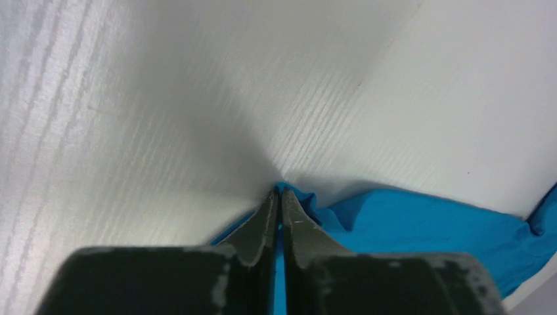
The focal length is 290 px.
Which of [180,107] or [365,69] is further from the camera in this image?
[365,69]

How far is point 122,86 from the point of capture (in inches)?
3.72

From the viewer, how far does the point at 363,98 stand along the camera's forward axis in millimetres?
138

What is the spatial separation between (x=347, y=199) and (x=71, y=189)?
13.9 centimetres

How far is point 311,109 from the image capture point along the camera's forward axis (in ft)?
0.425

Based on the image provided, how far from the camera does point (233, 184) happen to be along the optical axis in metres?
0.136

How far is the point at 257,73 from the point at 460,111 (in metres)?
0.133

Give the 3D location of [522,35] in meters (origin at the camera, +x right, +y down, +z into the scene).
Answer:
(0.132, -0.068, 0.156)

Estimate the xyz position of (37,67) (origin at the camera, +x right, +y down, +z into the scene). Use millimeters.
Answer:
(-73, -27, 83)

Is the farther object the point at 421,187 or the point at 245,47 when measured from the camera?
the point at 421,187

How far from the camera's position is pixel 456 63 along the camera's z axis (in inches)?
5.85

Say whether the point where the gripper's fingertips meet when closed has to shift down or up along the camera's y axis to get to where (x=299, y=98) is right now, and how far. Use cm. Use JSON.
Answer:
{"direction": "up", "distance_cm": 4.4}

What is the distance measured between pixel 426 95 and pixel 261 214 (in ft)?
0.372

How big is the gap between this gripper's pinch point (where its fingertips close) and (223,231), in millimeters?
37

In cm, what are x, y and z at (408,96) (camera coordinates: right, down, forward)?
(6.5, -3.3, 14.8)

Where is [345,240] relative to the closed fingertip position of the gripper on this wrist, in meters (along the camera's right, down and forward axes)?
(0.044, 0.038, 0.046)

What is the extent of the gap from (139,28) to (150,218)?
0.081 meters

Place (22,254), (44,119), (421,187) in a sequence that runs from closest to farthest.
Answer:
(44,119) < (22,254) < (421,187)

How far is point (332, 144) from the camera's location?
0.147 metres

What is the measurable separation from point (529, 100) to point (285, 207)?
198 millimetres

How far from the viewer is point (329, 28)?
4.38 inches

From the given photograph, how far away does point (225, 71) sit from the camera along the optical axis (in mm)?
105

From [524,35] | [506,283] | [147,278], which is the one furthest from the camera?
[506,283]

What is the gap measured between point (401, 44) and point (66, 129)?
0.138 metres

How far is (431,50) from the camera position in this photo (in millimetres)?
137

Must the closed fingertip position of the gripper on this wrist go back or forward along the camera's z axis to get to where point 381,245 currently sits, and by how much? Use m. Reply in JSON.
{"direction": "forward", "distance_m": 0.069}

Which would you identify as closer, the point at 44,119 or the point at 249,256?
the point at 249,256
